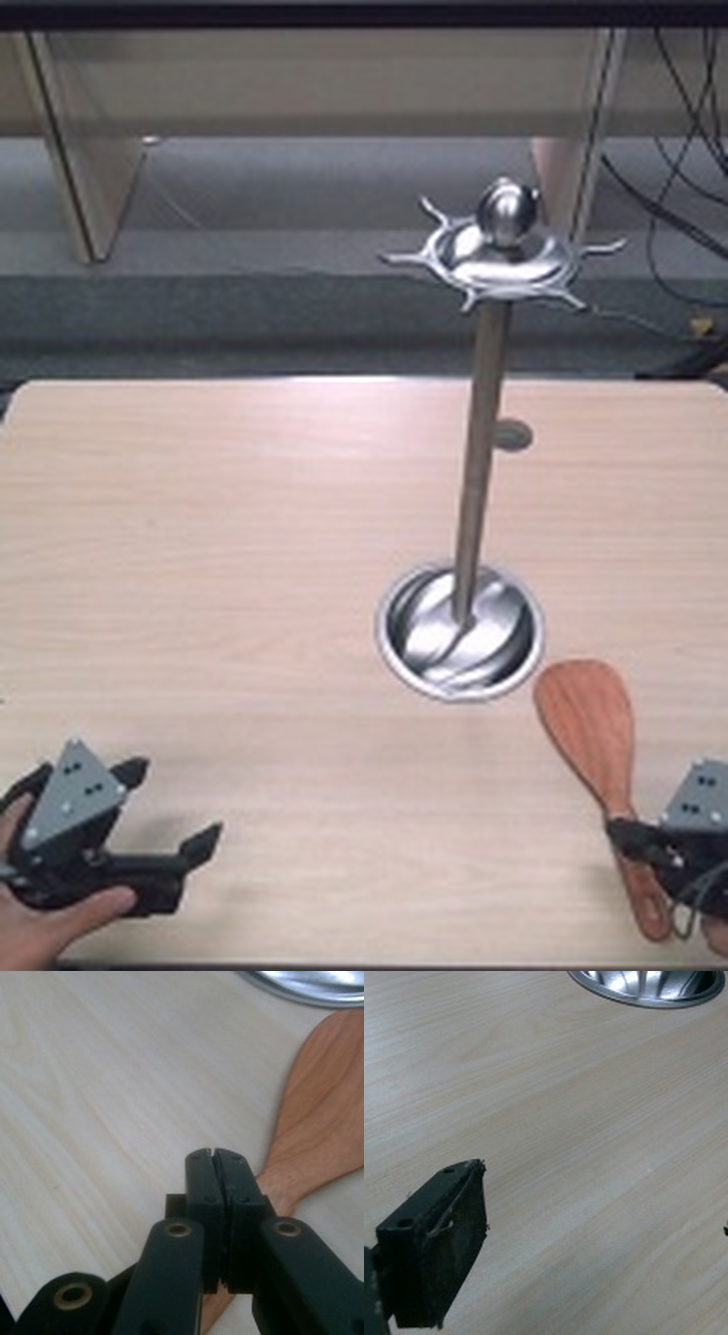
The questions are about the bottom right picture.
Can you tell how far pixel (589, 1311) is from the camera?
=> 13 centimetres
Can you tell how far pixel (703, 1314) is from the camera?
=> 12 centimetres
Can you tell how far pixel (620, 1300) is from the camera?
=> 13 centimetres
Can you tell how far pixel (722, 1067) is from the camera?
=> 22 centimetres
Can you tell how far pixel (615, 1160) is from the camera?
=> 17 centimetres
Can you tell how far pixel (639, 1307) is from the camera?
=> 13 centimetres
